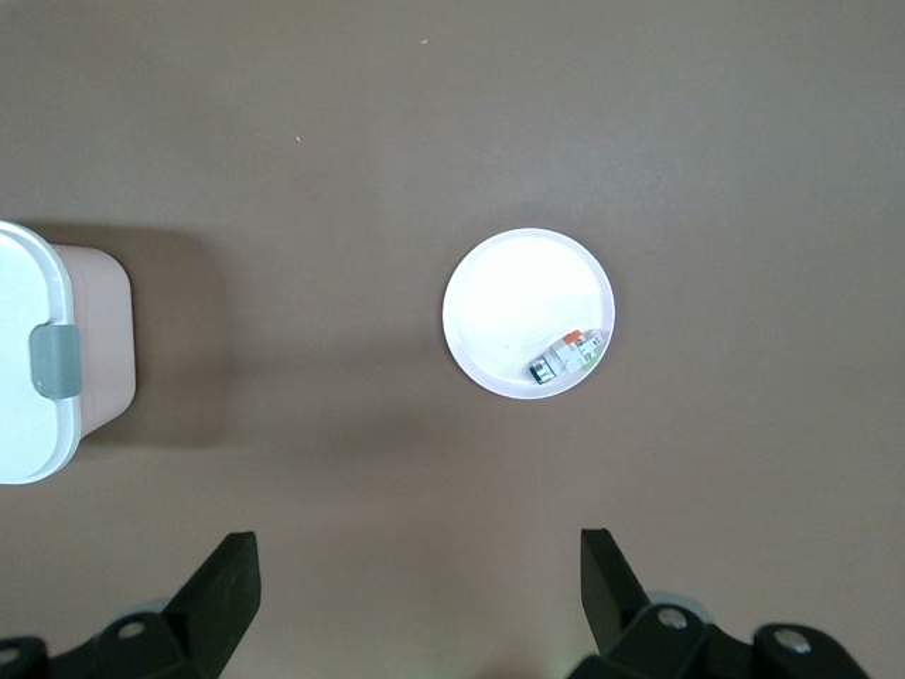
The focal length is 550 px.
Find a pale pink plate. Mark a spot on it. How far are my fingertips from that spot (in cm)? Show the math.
Where the fingertips would meet: at (419, 541), depth: about 16.4 cm
Pale pink plate: at (509, 297), depth: about 60.0 cm
Ahead = object depth - fingertip depth = 60.0 - 16.4 = 43.6 cm
Right of the fingertips: about 7.0 cm
Down from the fingertips: about -10.8 cm
Distance = sqrt(ahead^2 + right^2 + down^2) = sqrt(43.6^2 + 7.0^2 + (-10.8)^2) = 45.5 cm
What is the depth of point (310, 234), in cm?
60.2
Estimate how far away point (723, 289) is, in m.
0.594
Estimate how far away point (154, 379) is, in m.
0.635
